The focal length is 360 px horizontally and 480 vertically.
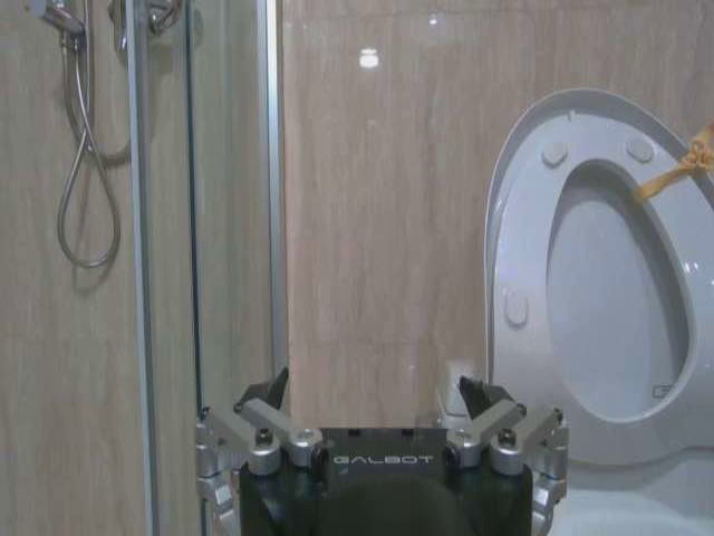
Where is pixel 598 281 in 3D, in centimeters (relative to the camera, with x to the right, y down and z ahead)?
(39.8, 0.8, 59.1)

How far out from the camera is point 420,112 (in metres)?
0.858

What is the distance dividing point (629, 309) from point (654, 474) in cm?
18.8

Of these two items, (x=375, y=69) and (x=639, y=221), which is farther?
(x=375, y=69)

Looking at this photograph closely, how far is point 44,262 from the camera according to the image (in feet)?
3.041

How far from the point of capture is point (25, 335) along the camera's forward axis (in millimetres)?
934

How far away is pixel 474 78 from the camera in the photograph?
850 mm

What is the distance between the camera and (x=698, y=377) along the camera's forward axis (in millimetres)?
487

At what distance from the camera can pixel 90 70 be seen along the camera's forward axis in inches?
35.25

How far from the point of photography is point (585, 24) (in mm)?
833

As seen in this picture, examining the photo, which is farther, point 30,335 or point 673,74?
point 30,335

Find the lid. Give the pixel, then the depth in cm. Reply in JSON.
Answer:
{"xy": [523, 223], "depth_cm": 56.1}

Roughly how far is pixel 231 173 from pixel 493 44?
2.108 ft

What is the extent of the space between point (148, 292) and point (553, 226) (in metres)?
0.599

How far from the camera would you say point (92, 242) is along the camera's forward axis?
913 mm

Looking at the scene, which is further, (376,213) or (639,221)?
(376,213)

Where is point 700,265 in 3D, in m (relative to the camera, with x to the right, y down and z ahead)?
(0.500, -0.011, 0.519)

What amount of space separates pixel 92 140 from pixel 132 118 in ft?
1.926
